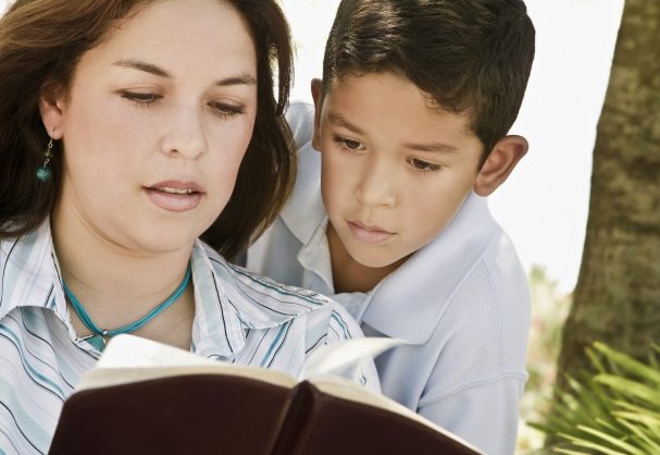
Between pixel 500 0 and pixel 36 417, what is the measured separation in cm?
137

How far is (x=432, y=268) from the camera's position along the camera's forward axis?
277 cm

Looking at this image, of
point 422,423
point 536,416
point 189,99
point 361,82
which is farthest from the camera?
point 536,416

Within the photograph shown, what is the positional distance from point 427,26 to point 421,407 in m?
0.95

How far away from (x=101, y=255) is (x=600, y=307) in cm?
182

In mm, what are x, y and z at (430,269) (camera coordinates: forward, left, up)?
(2768, -246, -103)

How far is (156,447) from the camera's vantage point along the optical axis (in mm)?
1495

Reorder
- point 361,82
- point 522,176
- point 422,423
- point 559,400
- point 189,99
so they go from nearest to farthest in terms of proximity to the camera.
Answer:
point 422,423
point 189,99
point 361,82
point 559,400
point 522,176

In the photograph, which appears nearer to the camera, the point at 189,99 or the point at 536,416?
the point at 189,99

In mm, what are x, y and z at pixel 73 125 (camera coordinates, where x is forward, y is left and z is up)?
(2184, 497, 197)

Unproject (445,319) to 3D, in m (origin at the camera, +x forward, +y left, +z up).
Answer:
(2.73, -0.28, -0.22)

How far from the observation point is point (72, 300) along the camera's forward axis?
7.55ft

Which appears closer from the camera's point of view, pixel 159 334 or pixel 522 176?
pixel 159 334

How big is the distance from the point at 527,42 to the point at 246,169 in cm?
74

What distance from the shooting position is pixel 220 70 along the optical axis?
216 centimetres

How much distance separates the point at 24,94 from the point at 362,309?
0.97m

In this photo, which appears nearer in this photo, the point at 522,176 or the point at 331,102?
the point at 331,102

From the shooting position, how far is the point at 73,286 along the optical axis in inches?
91.7

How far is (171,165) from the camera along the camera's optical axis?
213 centimetres

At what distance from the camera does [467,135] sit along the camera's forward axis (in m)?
2.60

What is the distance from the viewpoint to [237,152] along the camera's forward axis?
2258 millimetres

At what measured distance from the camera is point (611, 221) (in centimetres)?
349

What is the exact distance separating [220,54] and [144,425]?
90 centimetres
